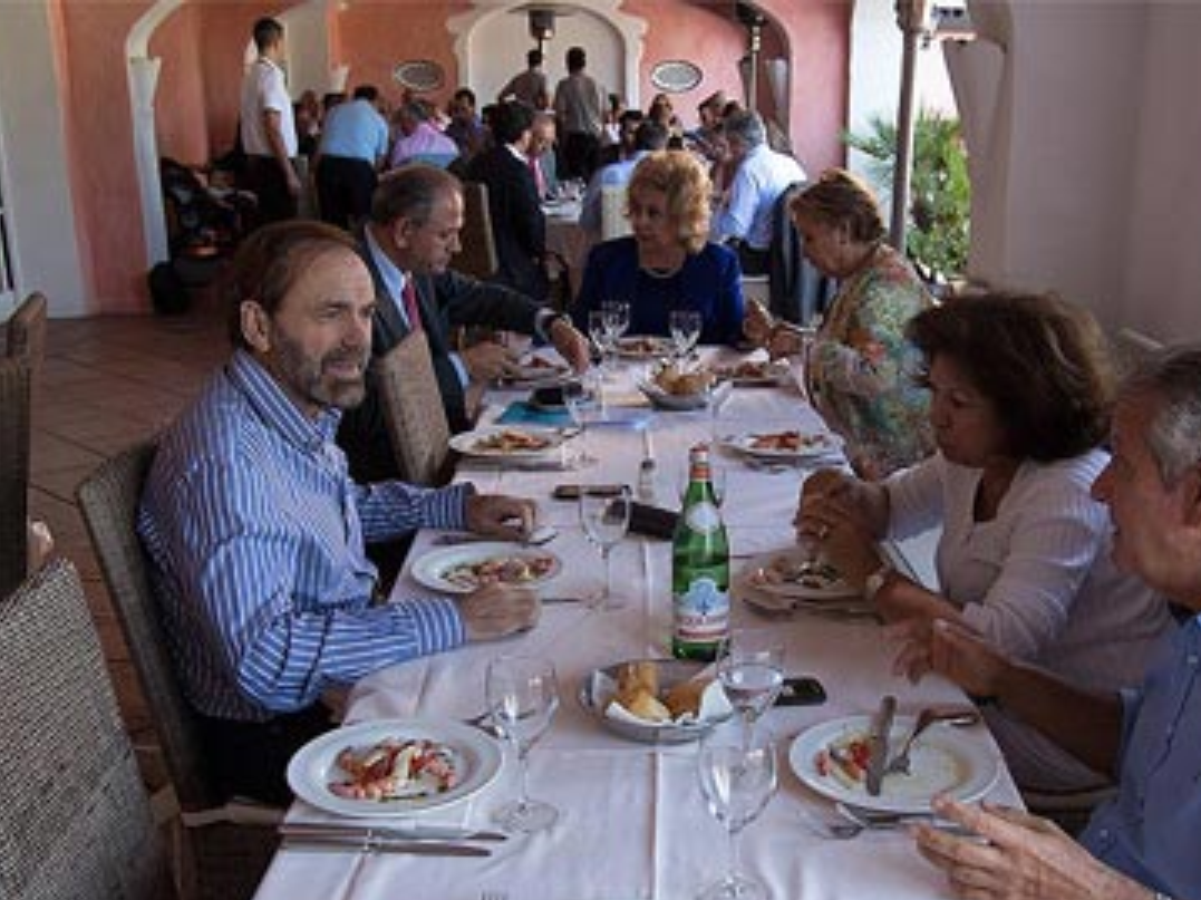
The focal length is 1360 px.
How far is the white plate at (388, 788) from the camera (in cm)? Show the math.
Opposite edges: (286, 768), (501, 768)
Actual span ≈ 24.7 cm
Span in pixels = 501 − 286 = 215 px
Depth = focal length × actual span ÷ span in pixels = 1360 × 24.7 ÷ 215 = 156.2 cm
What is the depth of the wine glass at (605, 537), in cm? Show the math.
Opposite edges: (604, 497), (604, 609)
Actual span ≈ 17.9 cm
Span in pixels = 609 − 497 = 112 px
Depth = focal length × actual span ÷ span in pixels = 1360 × 17.9 ÷ 112 = 217.4 cm
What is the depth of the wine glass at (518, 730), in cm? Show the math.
Opposite edges: (520, 656), (524, 834)
Actual span ≈ 19.7 cm
Span in pixels = √((524 − 520)² + (834 − 656)²) = 178 px
Depth = focal length × actual span ÷ span in pixels = 1360 × 19.7 ÷ 178 = 150.5 cm
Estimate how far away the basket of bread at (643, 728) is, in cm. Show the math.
Opposite edges: (582, 700), (728, 700)
Actual span ≈ 18.2 cm
Span in pixels = 728 − 582 = 146 px
Depth = focal length × actual span ÷ span in pixels = 1360 × 18.2 ÷ 146 = 169.5 cm
